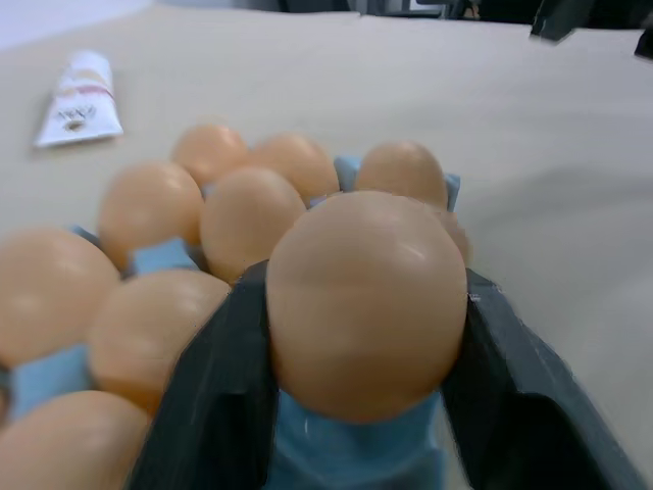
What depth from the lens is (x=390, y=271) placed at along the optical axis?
6.7cm

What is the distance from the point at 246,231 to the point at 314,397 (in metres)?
0.08

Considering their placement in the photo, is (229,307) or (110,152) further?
(110,152)

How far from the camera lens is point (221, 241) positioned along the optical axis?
0.461 feet

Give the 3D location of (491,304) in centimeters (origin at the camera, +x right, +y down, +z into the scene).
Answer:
(2.9, 1.0, 7.2)

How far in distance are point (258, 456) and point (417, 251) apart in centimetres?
4.3

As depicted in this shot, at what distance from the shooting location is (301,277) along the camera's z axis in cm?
7.0

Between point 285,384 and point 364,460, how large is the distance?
32mm

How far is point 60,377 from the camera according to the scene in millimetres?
103

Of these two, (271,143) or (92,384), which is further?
(271,143)

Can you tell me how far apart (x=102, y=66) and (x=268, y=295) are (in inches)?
15.83

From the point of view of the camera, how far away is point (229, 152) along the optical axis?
18.0 centimetres

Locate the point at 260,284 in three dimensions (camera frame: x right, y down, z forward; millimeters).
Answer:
(-13, 7, 77)

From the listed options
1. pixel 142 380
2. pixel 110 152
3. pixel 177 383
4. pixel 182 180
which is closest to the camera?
pixel 177 383

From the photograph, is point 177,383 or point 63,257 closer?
point 177,383

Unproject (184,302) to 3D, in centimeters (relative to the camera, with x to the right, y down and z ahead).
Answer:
(-3.8, 1.5, 10.7)

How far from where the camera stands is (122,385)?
0.10m

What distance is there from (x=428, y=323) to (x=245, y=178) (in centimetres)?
9.6

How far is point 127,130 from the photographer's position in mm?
326

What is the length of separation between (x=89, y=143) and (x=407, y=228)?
1.050ft

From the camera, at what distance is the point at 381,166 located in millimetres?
171

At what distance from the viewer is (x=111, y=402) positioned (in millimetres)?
91

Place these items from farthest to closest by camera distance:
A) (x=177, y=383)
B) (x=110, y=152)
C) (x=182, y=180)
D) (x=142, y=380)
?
(x=110, y=152) → (x=182, y=180) → (x=142, y=380) → (x=177, y=383)
